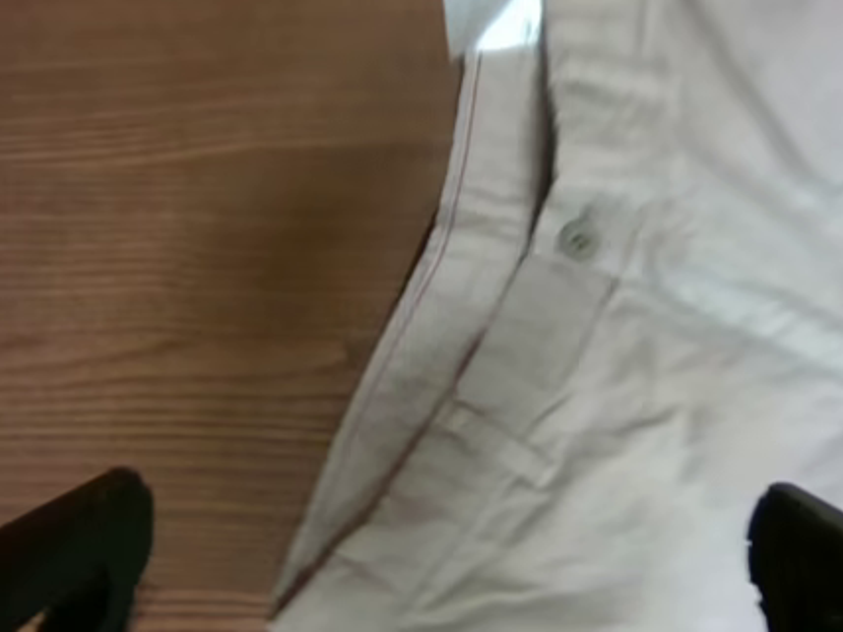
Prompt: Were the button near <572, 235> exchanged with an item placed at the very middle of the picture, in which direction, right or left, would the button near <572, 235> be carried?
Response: left

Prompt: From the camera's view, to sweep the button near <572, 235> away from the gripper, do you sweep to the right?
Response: yes

